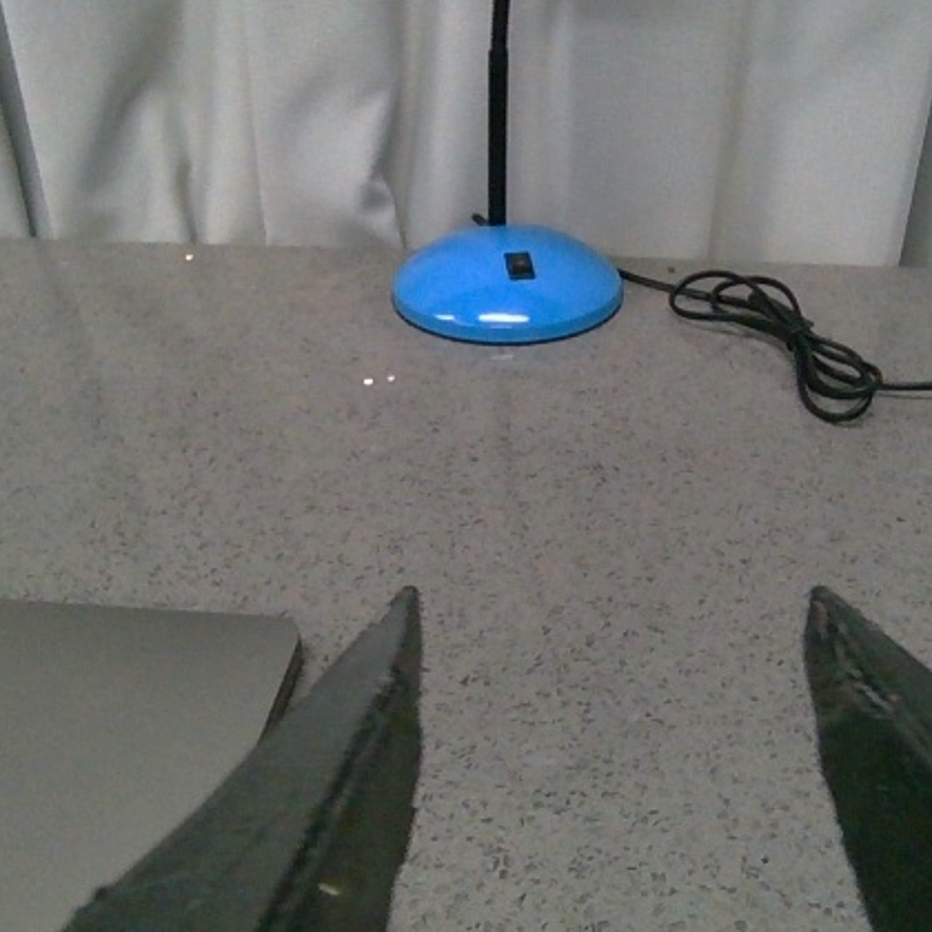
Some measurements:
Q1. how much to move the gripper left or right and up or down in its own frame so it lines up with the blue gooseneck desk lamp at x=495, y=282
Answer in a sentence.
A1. The gripper should go 1.0 inches to the left and 4.8 inches down.

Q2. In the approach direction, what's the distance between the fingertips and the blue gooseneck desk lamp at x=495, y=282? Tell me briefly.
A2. The blue gooseneck desk lamp at x=495, y=282: 15.9 inches.

